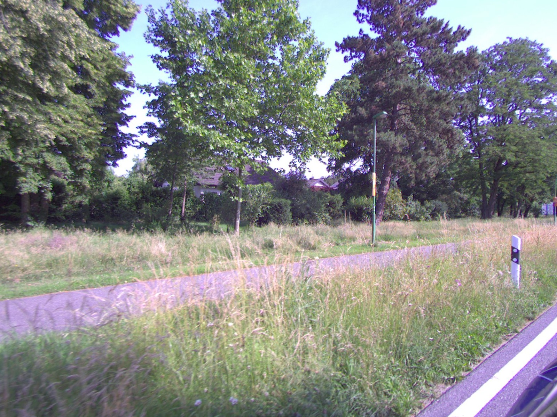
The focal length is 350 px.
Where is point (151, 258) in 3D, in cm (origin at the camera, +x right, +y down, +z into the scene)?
(-324, 124, 877)

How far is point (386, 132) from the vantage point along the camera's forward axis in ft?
59.2

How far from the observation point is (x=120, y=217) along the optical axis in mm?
21533

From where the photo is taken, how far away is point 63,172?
46.1 ft

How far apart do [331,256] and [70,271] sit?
275 inches

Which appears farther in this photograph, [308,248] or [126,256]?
[308,248]

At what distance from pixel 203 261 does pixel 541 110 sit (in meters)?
41.7

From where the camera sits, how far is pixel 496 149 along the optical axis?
33853 mm

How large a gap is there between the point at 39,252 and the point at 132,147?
31.7 ft

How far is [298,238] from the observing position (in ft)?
43.6

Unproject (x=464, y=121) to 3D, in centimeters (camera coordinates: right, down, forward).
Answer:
(2264, -1024, 4242)

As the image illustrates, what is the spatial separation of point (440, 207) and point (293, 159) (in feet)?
68.9

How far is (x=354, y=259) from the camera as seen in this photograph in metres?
10.0

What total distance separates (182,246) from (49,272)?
3157 millimetres

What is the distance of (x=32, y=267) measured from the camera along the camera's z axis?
7.26 metres

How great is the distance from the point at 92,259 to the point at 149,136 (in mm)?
13276

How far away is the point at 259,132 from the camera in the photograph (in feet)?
50.3

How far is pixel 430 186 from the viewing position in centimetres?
4690

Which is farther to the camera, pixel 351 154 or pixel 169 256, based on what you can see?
pixel 351 154

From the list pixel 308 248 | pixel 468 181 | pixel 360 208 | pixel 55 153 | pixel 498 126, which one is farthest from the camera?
pixel 468 181

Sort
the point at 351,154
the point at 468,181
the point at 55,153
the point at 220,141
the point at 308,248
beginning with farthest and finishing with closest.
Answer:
the point at 468,181 > the point at 351,154 > the point at 55,153 > the point at 308,248 > the point at 220,141

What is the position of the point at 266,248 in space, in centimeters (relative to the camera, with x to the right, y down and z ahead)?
(-42, 135, 1208)

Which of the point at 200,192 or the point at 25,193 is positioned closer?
the point at 25,193
